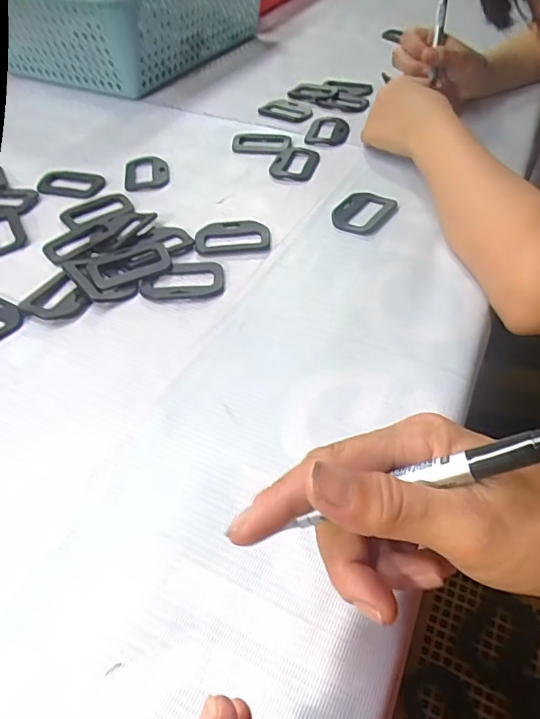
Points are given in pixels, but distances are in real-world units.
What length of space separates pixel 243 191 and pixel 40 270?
0.196 meters

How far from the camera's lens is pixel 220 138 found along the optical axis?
546 mm

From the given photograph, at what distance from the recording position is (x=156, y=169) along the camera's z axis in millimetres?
500

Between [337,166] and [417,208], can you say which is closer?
[417,208]

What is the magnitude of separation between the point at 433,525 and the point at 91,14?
0.634 metres

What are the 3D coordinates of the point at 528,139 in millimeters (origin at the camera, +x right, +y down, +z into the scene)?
(312, -265, 612)

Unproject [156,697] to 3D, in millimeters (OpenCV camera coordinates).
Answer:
(-45, 134, 201)

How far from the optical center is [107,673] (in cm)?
20.7

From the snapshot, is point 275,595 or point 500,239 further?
point 500,239

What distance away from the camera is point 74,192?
47.7 centimetres

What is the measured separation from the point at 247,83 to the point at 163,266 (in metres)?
0.401

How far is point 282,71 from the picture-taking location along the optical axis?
2.232 feet

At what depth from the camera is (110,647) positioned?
21.4 cm

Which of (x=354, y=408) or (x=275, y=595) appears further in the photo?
(x=354, y=408)

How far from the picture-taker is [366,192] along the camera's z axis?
455mm

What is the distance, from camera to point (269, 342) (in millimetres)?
338

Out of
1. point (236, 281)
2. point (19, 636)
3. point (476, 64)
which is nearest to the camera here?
point (19, 636)

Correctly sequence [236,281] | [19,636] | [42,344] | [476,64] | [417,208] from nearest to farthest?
[19,636]
[42,344]
[236,281]
[417,208]
[476,64]

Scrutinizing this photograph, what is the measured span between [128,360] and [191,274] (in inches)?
3.66

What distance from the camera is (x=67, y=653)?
0.212 meters

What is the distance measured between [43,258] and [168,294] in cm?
12.0

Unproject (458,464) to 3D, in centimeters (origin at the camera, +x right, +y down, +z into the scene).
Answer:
(6.2, 3.4, 16.6)

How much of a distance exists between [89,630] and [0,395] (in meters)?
0.160
